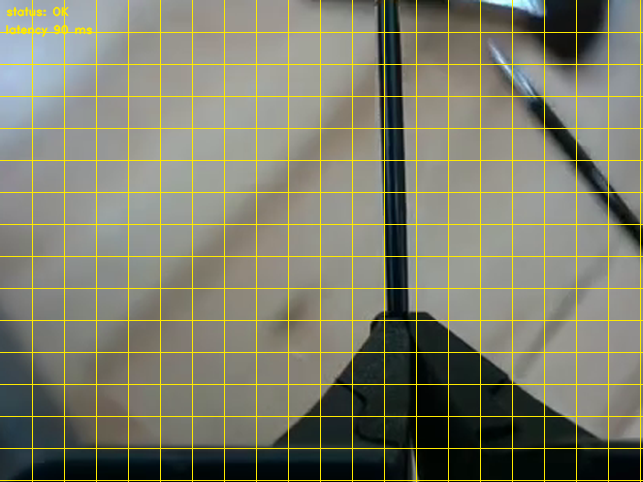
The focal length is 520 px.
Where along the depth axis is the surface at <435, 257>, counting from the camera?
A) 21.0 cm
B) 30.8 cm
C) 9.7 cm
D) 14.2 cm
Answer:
A
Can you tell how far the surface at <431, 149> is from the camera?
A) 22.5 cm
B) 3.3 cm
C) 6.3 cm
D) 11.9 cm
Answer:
A
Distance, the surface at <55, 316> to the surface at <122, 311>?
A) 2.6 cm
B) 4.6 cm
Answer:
A
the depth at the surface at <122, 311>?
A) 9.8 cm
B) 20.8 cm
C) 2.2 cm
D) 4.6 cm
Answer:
B
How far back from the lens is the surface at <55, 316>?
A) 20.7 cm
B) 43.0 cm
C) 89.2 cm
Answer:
A
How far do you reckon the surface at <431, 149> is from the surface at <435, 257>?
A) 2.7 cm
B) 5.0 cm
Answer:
B
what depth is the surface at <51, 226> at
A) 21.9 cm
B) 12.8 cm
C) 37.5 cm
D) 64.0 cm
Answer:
A
